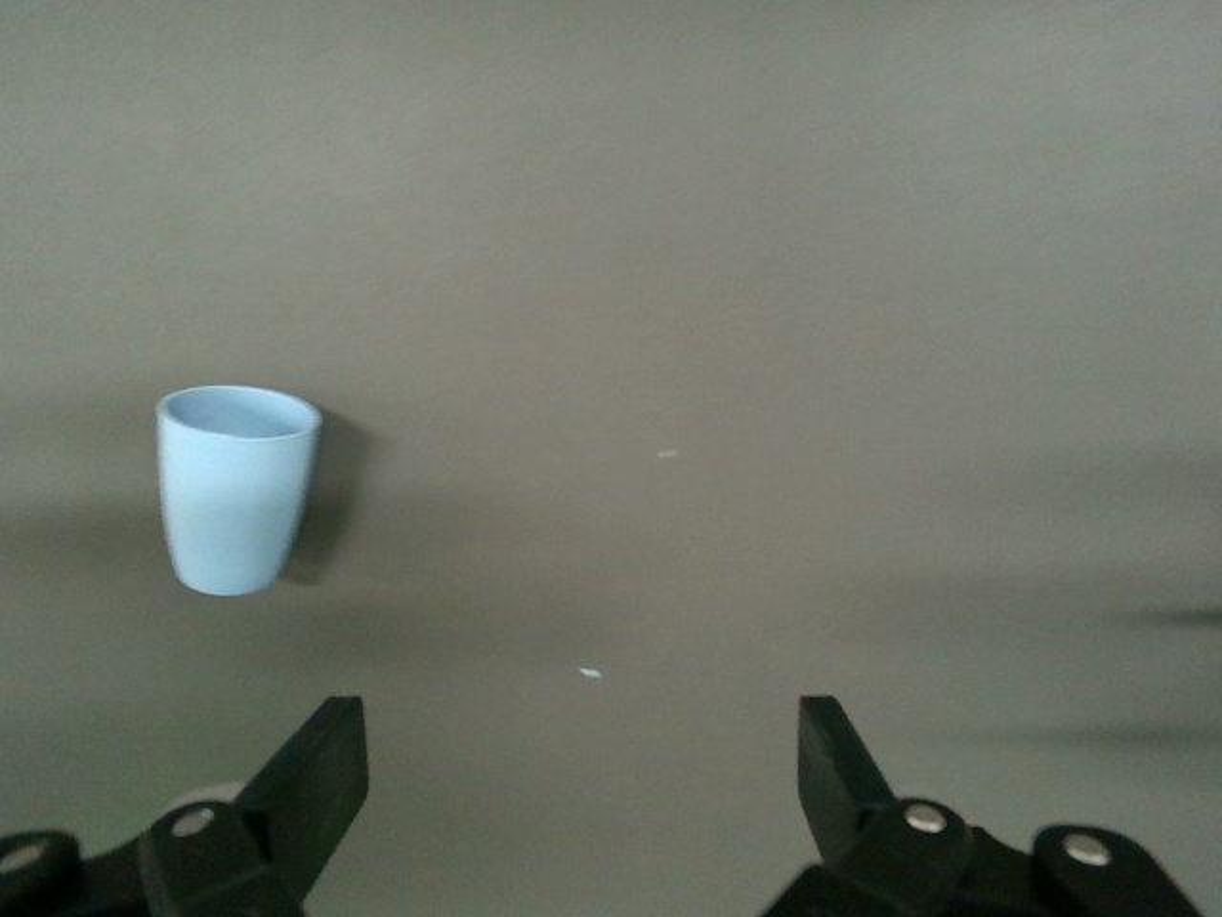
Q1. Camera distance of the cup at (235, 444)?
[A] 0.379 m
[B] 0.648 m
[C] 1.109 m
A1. A

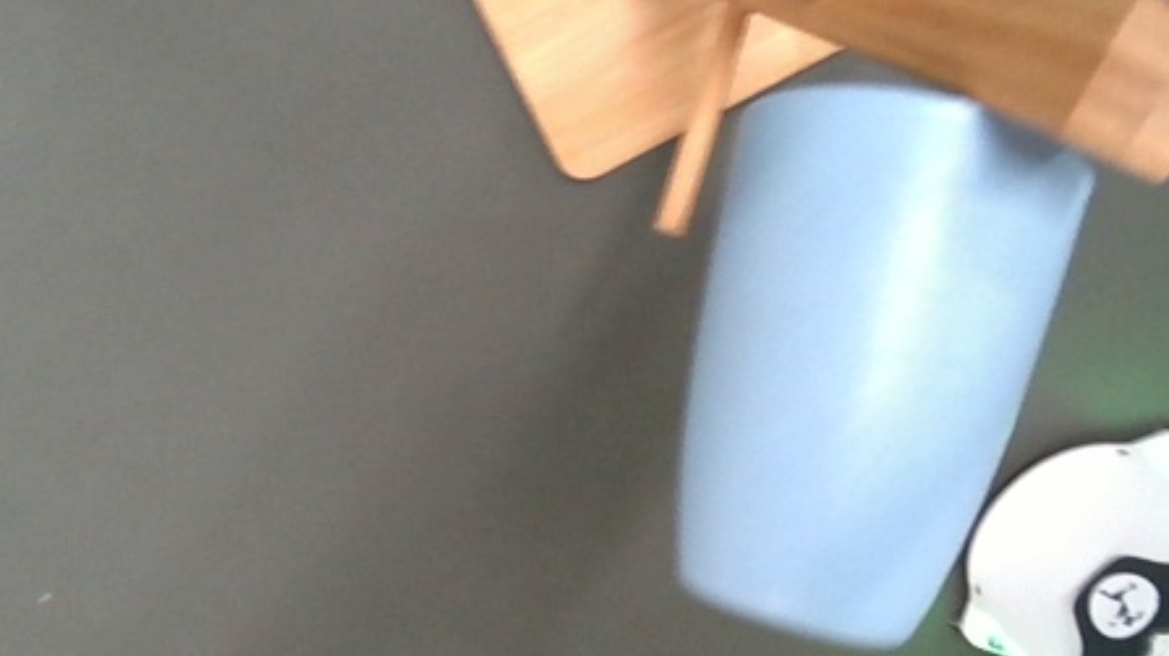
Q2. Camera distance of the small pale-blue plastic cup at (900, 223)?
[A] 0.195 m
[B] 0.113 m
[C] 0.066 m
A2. A

